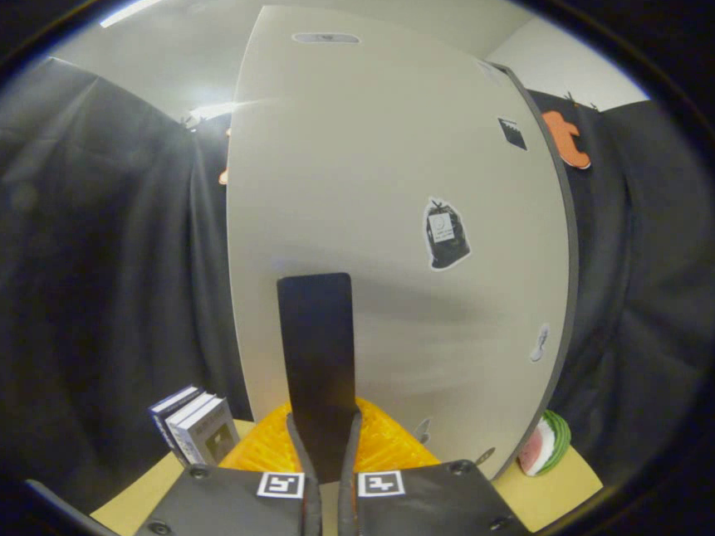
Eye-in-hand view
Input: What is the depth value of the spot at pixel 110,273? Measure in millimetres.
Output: roughly 499 millimetres
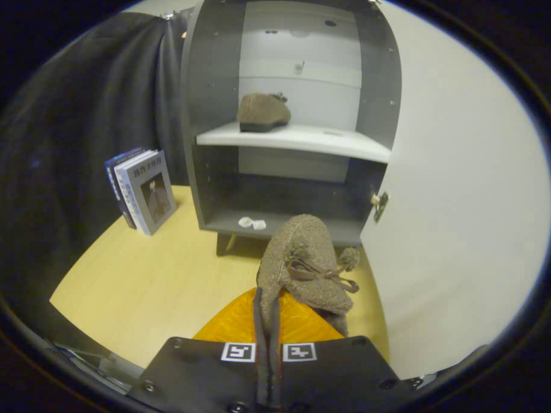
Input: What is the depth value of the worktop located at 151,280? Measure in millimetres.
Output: roughly 360 millimetres
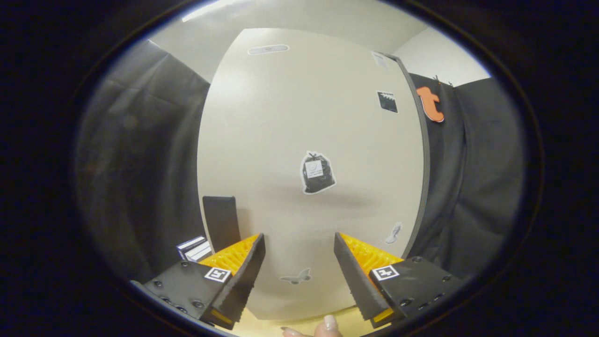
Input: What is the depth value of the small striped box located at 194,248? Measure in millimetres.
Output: roughly 392 millimetres
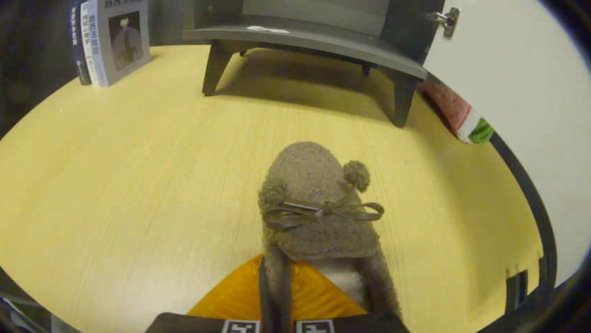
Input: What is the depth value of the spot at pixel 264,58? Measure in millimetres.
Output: roughly 504 millimetres
